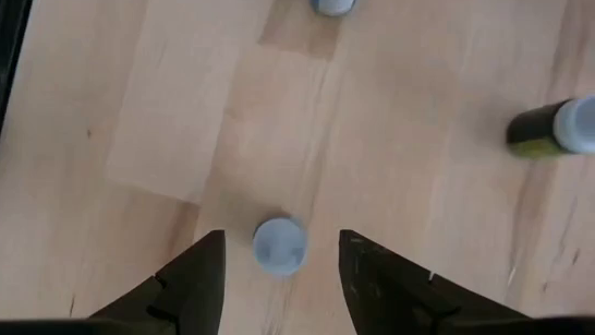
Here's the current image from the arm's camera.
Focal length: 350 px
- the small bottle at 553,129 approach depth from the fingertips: 0.7 inches.
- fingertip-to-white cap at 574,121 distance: 3.8 inches.
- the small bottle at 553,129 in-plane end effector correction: Right: 3.5 inches, up: 1.3 inches.
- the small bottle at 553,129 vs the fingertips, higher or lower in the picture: Higher.
